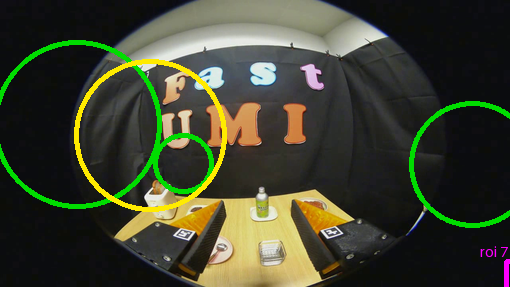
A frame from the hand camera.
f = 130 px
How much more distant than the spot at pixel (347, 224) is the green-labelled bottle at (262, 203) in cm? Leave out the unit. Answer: 46.2
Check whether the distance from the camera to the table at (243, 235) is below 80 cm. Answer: yes
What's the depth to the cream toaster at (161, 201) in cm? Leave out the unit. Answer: 42.9
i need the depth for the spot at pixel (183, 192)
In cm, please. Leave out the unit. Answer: 84.8
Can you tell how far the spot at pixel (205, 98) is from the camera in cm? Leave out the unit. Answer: 76.1
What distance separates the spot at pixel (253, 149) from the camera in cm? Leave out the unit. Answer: 82.2
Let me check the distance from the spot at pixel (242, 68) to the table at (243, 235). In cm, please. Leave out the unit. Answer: 110.1
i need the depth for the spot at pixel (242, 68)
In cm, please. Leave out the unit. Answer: 74.6
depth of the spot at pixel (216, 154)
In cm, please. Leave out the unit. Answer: 81.6
